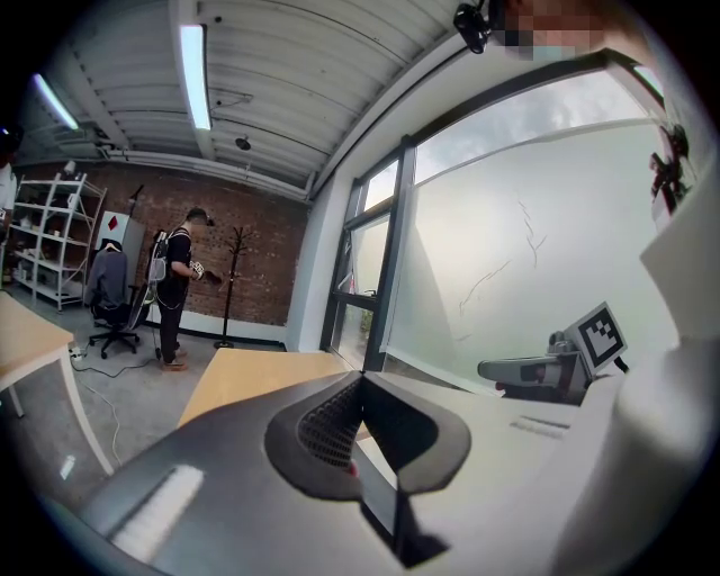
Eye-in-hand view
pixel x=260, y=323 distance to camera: 2.54 m.
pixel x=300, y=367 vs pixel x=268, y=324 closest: Pixel x=300, y=367.
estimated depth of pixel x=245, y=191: 2.26 m.
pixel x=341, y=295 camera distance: 1.77 m.
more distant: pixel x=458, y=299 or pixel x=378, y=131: Pixel x=378, y=131.
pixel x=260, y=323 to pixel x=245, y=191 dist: 2.20 m.
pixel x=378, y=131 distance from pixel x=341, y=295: 1.66 m.
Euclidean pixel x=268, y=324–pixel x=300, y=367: 2.28 m.
